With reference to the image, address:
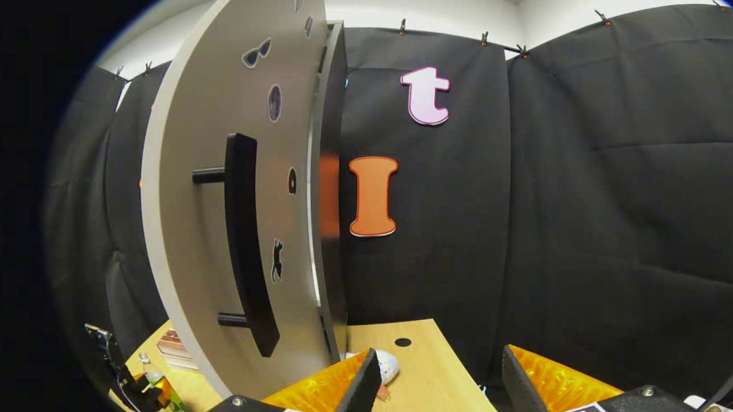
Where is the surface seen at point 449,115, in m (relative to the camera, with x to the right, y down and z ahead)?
(0.312, -0.421, 0.999)

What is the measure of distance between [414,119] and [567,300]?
0.95m

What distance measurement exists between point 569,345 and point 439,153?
0.96 metres

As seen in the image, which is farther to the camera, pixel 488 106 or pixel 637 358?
pixel 488 106

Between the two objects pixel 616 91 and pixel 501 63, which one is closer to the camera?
pixel 616 91

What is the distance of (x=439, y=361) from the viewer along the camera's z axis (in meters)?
0.66

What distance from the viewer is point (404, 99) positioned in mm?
990

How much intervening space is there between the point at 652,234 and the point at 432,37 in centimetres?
123.1

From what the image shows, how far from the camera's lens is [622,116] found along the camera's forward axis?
488 millimetres

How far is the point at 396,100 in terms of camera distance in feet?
3.24

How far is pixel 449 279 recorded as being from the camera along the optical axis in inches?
40.06

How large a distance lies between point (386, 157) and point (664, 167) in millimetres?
914

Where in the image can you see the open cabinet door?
(232, 197)

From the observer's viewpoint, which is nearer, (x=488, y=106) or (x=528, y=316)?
(x=528, y=316)

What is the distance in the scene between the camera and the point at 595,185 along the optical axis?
61.2cm

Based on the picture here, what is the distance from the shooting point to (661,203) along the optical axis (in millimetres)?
375

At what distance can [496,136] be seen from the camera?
1.00 meters

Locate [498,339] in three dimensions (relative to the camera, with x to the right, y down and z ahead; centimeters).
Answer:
(59.5, 72.6, 102.6)
